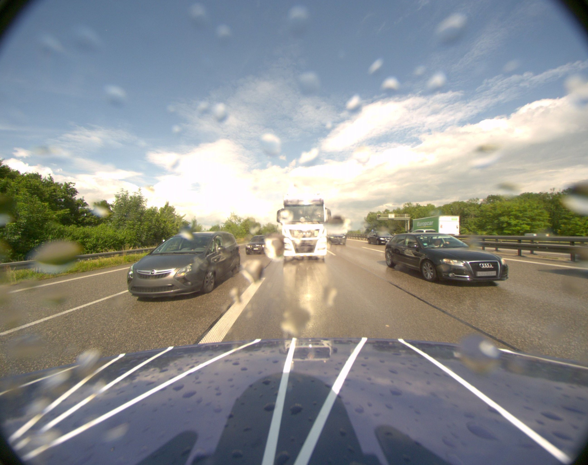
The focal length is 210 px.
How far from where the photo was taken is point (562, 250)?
8.51 meters

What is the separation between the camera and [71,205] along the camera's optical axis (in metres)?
19.4

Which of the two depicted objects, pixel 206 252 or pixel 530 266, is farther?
pixel 530 266

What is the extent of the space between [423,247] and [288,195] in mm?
6770

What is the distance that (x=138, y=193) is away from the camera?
63.7 feet

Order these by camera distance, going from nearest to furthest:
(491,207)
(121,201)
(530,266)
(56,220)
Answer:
1. (530,266)
2. (56,220)
3. (121,201)
4. (491,207)

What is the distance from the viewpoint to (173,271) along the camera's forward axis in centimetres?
468

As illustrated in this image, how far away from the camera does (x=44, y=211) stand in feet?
42.5

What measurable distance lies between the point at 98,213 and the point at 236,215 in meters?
42.6

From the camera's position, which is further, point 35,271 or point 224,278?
point 35,271

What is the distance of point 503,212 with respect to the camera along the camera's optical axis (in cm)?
4226

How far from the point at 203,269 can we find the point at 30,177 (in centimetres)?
2013

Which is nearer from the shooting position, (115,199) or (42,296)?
(42,296)

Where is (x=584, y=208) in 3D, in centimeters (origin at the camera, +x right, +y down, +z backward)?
(4932, -443, -3521)

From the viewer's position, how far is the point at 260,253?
589 inches

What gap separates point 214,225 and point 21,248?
3061cm

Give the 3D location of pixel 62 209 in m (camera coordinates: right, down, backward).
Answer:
(-20.74, -2.23, -18.36)

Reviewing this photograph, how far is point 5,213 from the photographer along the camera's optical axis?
391 inches

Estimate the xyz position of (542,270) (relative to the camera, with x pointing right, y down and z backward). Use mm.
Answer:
(8880, 1293, -7410)

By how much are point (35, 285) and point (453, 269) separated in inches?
559

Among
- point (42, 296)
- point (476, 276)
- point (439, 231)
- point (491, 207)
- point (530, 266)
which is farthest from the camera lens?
point (491, 207)

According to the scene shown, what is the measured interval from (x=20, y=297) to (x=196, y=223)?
27.6 meters

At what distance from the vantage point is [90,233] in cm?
1493
